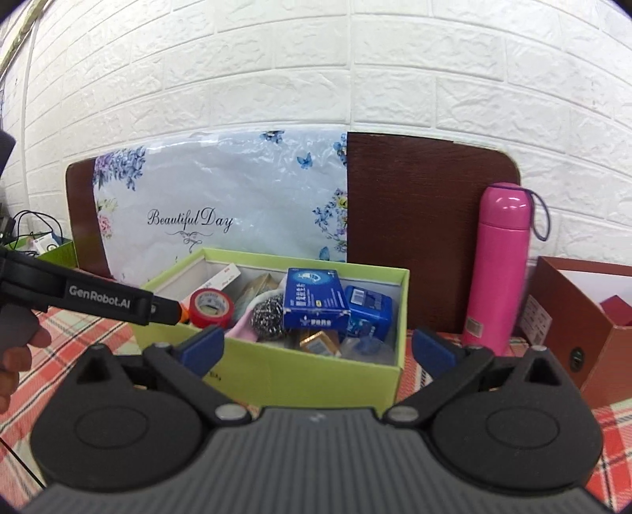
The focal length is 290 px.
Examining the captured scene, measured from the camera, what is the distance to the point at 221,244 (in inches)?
16.22

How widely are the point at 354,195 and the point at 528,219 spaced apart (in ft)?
0.670

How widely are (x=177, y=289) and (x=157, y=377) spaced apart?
12.16 inches

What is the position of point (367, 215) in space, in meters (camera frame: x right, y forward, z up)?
(0.061, 0.348, 0.049)

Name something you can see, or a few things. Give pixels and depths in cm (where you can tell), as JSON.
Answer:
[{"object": "pink bottle", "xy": [500, 269], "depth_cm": 27.0}, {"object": "steel scrubber", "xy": [269, 316], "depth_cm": 27.1}, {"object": "white brick wall", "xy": [316, 71], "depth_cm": 32.2}, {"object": "blue medicine box", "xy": [315, 299], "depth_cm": 26.3}, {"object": "brown carton", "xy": [585, 320]}]

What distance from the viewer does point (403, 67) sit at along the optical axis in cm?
29.5

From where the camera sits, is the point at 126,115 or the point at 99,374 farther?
the point at 126,115

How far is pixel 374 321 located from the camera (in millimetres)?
298

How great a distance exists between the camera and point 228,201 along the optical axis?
1.265 ft

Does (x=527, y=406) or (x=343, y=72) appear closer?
(x=527, y=406)

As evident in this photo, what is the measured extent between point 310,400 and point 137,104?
20.66 inches

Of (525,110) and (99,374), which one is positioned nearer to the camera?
(99,374)

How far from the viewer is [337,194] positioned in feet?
1.143

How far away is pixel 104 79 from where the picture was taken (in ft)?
1.294

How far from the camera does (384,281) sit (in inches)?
13.15

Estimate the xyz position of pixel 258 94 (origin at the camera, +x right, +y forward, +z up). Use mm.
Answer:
(-80, 350, 219)

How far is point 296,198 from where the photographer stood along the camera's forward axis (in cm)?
36.1

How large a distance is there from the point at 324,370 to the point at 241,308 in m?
0.147
